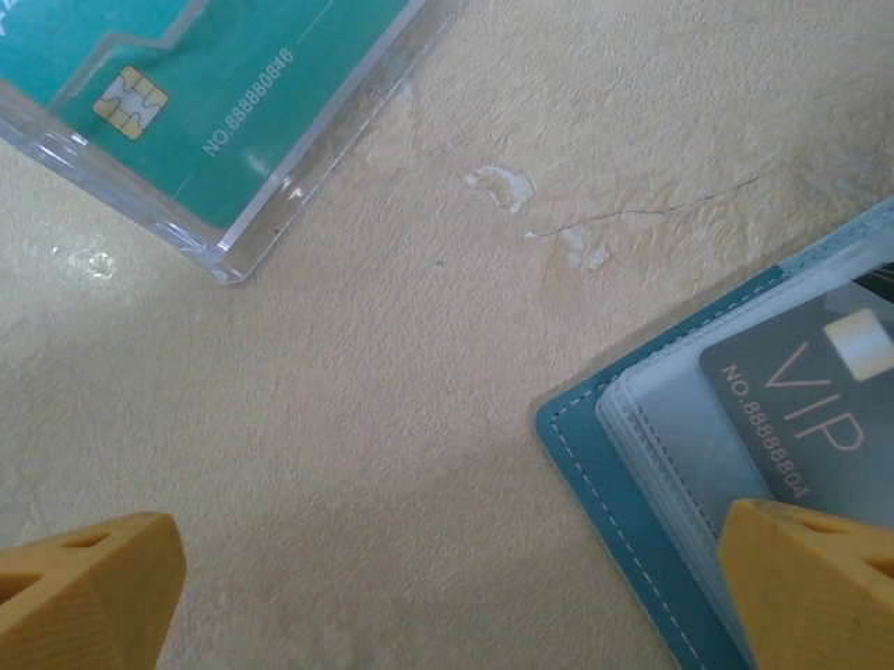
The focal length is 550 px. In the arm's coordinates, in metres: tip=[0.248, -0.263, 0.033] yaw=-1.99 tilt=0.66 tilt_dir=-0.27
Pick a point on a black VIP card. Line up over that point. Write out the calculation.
Black VIP card: pixel (802, 383)
Going straight down, the gripper lands at: (455, 516)
Gap right in the picture: about 0.064 m
Gap up in the picture: about 0.025 m
Picture right, in the arm's axes = (cos(yaw), sin(yaw)) = (cos(-1.99), sin(-1.99)) = (-0.407, -0.913)
Picture up, in the arm's axes = (-sin(yaw), cos(yaw)) = (0.913, -0.407)
Move = gap right * picture right + gap up * picture up = 0.064 * (-0.407, -0.913) + 0.025 * (0.913, -0.407) = (-0.003, -0.069) m
New position = tip + move = (0.248, -0.263) + (-0.003, -0.069) = (0.245, -0.332) m
Distance to move = sqrt((-0.003)^2 + (-0.069)^2) = 0.069 m
Lined up before moving (within 0.02 m)? 0.069 >= 0.02, so no
